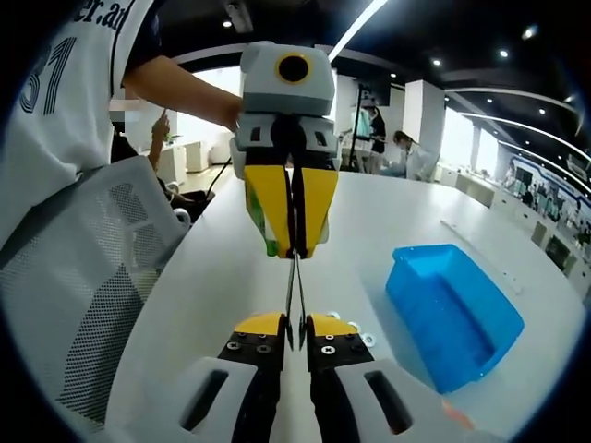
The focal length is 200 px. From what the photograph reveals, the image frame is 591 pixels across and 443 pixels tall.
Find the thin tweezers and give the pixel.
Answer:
(290,289)

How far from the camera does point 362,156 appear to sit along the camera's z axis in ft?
7.058

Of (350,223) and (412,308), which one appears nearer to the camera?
(412,308)

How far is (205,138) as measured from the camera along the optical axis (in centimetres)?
345.4

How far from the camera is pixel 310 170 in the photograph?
104 mm

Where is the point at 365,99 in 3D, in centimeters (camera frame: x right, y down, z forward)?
(67.6, -125.9, 156.7)

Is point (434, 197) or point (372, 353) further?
point (434, 197)

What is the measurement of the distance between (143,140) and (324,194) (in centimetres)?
428.0

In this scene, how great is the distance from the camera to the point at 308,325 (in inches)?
3.67

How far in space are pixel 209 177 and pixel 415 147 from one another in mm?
3175

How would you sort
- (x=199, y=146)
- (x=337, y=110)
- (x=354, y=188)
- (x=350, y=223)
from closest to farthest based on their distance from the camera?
(x=350, y=223) < (x=354, y=188) < (x=199, y=146) < (x=337, y=110)

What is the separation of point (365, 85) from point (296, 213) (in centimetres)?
207.2

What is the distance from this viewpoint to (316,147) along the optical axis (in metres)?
0.120

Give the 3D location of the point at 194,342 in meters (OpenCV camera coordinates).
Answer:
(-0.092, 0.105, 0.133)

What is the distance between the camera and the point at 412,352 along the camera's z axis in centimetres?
13.2

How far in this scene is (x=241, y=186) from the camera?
20.86 inches

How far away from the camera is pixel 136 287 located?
0.180 metres

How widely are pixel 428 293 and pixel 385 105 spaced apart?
6.198 feet
